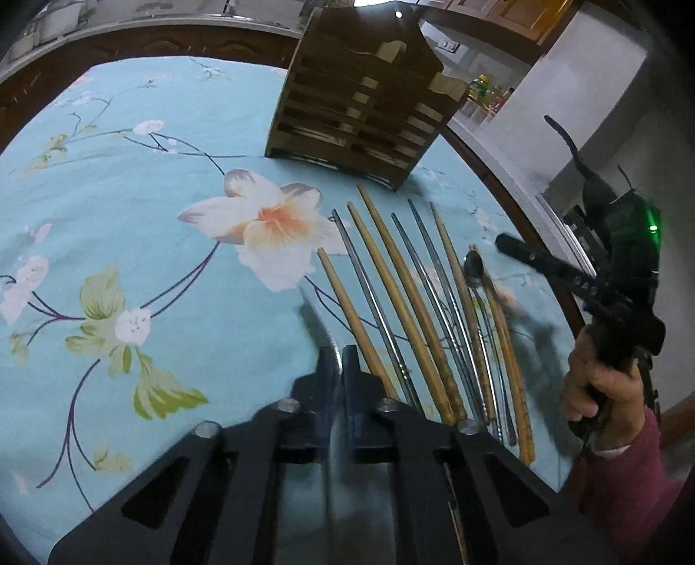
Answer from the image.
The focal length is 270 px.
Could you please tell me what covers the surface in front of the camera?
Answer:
A light blue floral tablecloth
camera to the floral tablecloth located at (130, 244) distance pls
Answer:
Roughly 4.6 inches.
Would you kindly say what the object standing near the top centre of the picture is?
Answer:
It is a brown slatted wooden rack or holder.
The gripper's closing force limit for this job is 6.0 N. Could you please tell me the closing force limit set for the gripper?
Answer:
The closing force limit is 6.0 N.
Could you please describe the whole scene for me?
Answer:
Several wooden and metallic chopsticks and a spoon are laid out side by side on a blue flowered cloth, with a brown slatted holder behind them. A dark gripper reaches in from the bottom edge, and on the right a hand holds another black device with a green light. Counters and cabinets are visible in the background.
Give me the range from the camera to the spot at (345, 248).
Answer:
The camera is 7.1 inches from the spot at (345, 248).
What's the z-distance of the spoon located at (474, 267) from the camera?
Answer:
It's roughly 9.1 inches from the lens.
